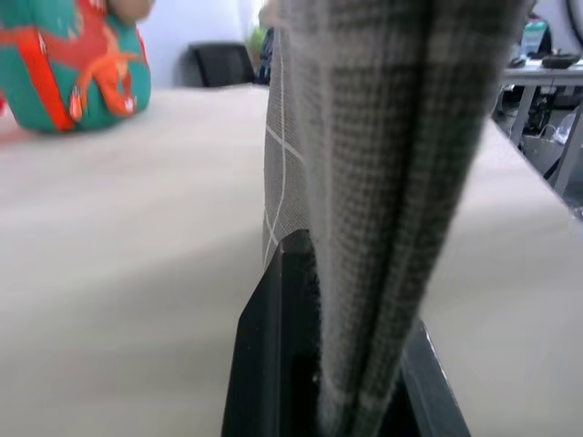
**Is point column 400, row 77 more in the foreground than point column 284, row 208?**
yes

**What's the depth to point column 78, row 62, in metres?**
about 0.392 m

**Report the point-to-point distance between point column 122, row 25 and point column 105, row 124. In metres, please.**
about 0.136 m

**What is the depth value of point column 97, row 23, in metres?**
about 0.413 m

